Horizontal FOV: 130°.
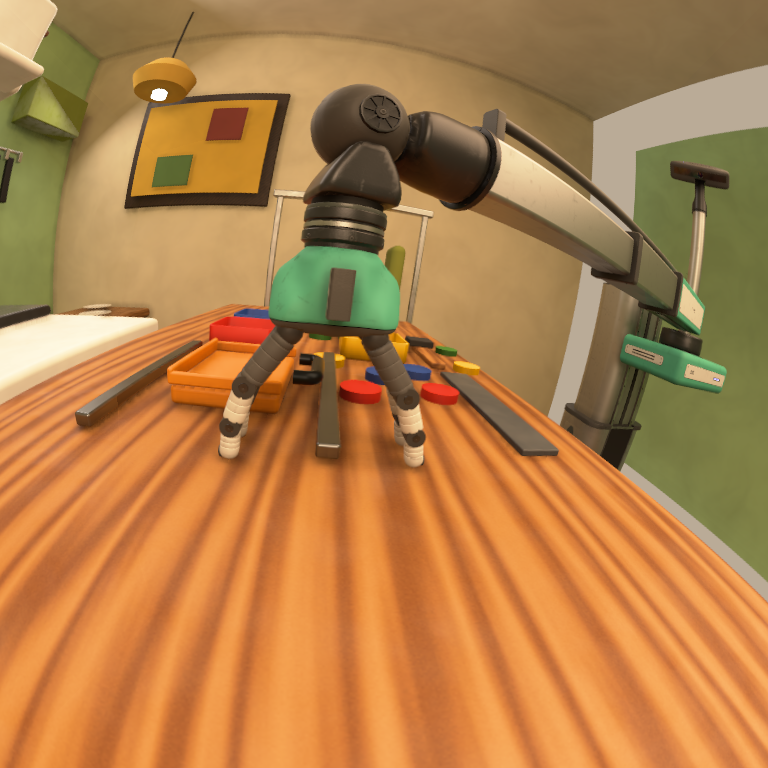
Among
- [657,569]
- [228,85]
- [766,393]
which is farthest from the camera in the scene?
[228,85]

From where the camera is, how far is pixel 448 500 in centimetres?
23.4

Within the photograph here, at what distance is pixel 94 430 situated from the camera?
22.4 centimetres

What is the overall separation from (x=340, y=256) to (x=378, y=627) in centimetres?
20.8

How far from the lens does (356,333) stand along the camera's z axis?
8.83 inches

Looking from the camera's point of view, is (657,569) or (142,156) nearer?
(657,569)

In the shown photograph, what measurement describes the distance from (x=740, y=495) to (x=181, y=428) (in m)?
2.753

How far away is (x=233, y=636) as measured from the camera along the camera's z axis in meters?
0.107

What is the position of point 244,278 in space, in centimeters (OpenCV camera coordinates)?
(-90.6, -68.5, 200.8)

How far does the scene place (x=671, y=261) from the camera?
75.97 inches

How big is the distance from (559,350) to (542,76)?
7.309 feet

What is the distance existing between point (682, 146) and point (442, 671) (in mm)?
3554

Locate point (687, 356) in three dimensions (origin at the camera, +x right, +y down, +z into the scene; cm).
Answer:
(77.3, -7.0, 61.9)

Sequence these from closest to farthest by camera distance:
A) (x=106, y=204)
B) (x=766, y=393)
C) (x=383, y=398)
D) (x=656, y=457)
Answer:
1. (x=383, y=398)
2. (x=766, y=393)
3. (x=106, y=204)
4. (x=656, y=457)

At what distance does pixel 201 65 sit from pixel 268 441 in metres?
2.866

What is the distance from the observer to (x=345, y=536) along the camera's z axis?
18.5 cm

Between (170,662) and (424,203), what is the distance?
7.766 feet

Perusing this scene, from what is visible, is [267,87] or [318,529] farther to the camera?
[267,87]

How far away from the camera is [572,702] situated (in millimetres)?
83

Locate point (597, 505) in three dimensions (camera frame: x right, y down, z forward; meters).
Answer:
(0.183, 0.104, 0.239)

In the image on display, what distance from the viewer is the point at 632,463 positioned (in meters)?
2.289

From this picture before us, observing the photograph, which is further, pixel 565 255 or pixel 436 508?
pixel 565 255

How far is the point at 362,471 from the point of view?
257mm
